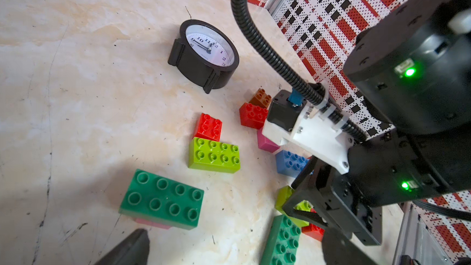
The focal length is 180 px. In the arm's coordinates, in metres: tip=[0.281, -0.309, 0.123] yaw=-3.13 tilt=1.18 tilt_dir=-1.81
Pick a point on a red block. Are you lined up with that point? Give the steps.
Red block: at (254, 114)
Where the gripper would land if lowered vertically: (173, 257)
Error right in the image ≈ 0.087 m
Error up in the image ≈ 0.184 m
Image right, in the arm's axes = (cos(yaw), sin(yaw)) = (cos(-3.13), sin(-3.13)) = (-1.000, -0.012)
Image up, in the arm's axes = (-sin(yaw), cos(yaw)) = (0.012, -1.000)
Move = error right × image right + error up × image up = 0.087 × (-1.000, -0.012) + 0.184 × (0.012, -1.000) = (-0.085, -0.185) m
Target = tip + move = (0.281, -0.309) + (-0.085, -0.185) = (0.196, -0.494) m
Length of the move = √((-0.085)² + (-0.185)²) = 0.204 m
Lined up (within 0.02 m)? 0.204 ≥ 0.02, so no
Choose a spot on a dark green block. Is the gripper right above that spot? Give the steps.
Dark green block: at (161, 200)
Where the gripper would land if lowered vertically: (173, 257)
Error right in the image ≈ -0.028 m
Error up in the image ≈ 0.034 m
Image right, in the arm's axes = (cos(yaw), sin(yaw)) = (cos(-3.13), sin(-3.13)) = (-1.000, -0.012)
Image up, in the arm's axes = (-sin(yaw), cos(yaw)) = (0.012, -1.000)
Move = error right × image right + error up × image up = -0.028 × (-1.000, -0.012) + 0.034 × (0.012, -1.000) = (0.028, -0.034) m
Target = tip + move = (0.281, -0.309) + (0.028, -0.034) = (0.309, -0.343) m
Length of the move = √(0.028² + (-0.034)²) = 0.044 m
Lined up (within 0.02 m)? 0.044 ≥ 0.02, so no
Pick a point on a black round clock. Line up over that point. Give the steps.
Black round clock: at (208, 53)
Where the gripper would land if lowered vertically: (173, 257)
Error right in the image ≈ -0.003 m
Error up in the image ≈ 0.265 m
Image right, in the arm's axes = (cos(yaw), sin(yaw)) = (cos(-3.13), sin(-3.13)) = (-1.000, -0.012)
Image up, in the arm's axes = (-sin(yaw), cos(yaw)) = (0.012, -1.000)
Move = error right × image right + error up × image up = -0.003 × (-1.000, -0.012) + 0.265 × (0.012, -1.000) = (0.006, -0.265) m
Target = tip + move = (0.281, -0.309) + (0.006, -0.265) = (0.287, -0.574) m
Length of the move = √(0.006² + (-0.265)²) = 0.265 m
Lined up before the move (within 0.02 m)? 0.265 ≥ 0.02, so no
